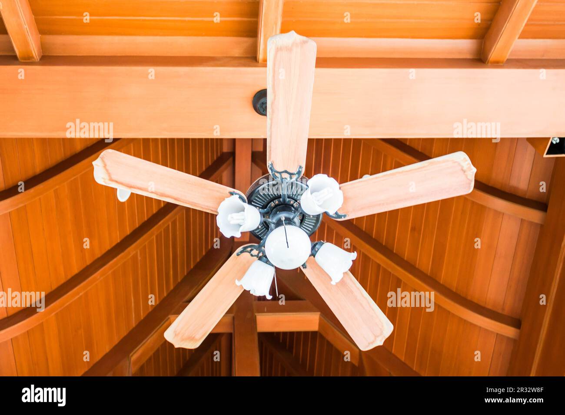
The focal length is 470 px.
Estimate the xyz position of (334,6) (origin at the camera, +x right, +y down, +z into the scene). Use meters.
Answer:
(0.33, -1.28, 2.98)

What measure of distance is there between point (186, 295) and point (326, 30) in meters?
3.75

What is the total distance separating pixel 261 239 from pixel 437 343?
3.78 metres

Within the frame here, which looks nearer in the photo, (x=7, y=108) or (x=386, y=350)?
(x=7, y=108)

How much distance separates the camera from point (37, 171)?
391cm

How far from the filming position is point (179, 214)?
573 centimetres

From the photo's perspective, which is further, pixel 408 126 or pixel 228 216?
pixel 408 126

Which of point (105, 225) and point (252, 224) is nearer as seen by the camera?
point (252, 224)

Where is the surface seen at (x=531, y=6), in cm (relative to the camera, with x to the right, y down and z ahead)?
(150, -121, 283)

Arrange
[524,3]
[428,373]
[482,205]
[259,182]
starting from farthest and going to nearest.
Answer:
1. [428,373]
2. [482,205]
3. [524,3]
4. [259,182]

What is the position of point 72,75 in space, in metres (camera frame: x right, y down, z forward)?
(-1.34, -0.84, 2.99)

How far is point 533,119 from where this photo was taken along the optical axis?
323cm

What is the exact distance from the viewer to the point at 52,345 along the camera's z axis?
444cm

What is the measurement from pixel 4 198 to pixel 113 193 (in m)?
1.14

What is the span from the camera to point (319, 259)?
2.03 m

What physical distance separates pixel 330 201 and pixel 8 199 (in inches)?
113

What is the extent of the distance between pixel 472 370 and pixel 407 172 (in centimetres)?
387

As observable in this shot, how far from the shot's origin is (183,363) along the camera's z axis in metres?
6.64

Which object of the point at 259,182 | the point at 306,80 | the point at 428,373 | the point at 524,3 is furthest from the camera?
the point at 428,373

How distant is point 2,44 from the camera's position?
301 cm

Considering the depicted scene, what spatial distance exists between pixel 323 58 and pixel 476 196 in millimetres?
2205

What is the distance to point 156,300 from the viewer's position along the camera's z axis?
5.67 metres

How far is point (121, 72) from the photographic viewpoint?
3.02m
